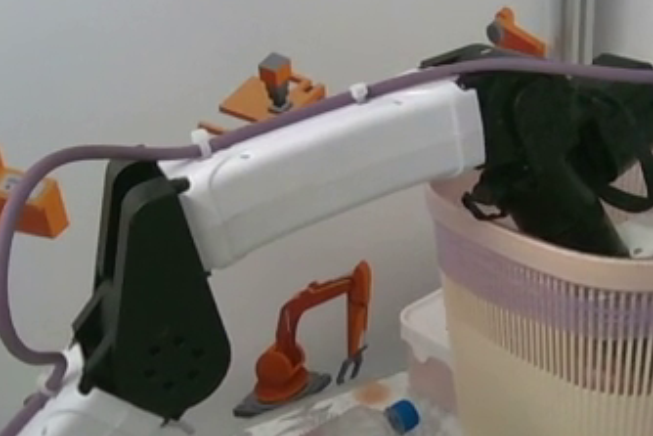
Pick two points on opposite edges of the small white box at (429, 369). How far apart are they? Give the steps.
True size ≈ 11.4 cm
Edges: (420, 300), (435, 407)
Size in pixels = √((435 − 420)² + (407 − 300)²) = 108 px
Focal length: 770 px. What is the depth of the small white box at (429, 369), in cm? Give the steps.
Distance from the camera = focal length × true size / size in pixels = 770 × 11.4 / 108 = 81.3 cm
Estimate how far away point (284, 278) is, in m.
0.859
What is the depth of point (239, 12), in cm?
72.5
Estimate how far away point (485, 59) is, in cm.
44.6
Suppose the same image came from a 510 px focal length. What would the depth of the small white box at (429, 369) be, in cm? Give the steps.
Distance from the camera = focal length × true size / size in pixels = 510 × 11.4 / 108 = 53.8 cm
